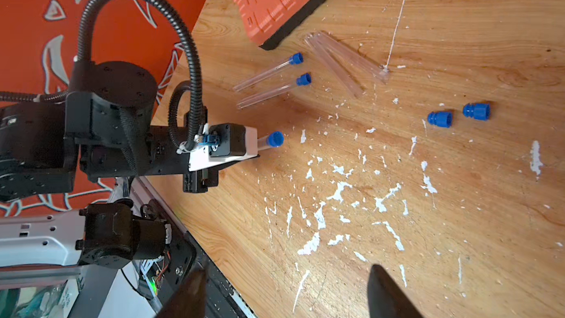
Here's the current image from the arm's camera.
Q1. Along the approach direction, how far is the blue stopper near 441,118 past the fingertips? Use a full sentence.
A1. To be level with the blue stopper near 441,118, the gripper must still advance 19.9 cm.

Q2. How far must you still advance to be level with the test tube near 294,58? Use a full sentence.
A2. For the fingertips to be even with the test tube near 294,58, the arm must advance 38.3 cm.

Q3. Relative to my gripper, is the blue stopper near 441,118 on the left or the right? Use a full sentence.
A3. The blue stopper near 441,118 is positioned to the gripper's right.

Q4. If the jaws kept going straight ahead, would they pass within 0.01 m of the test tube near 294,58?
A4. No.

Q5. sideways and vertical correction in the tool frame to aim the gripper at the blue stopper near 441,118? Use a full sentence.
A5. The in-plane displacement from the gripper axis to the blue stopper near 441,118 amounts to 15.9 cm to the right and 3.5 cm down.

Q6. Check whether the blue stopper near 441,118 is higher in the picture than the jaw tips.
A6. Yes.

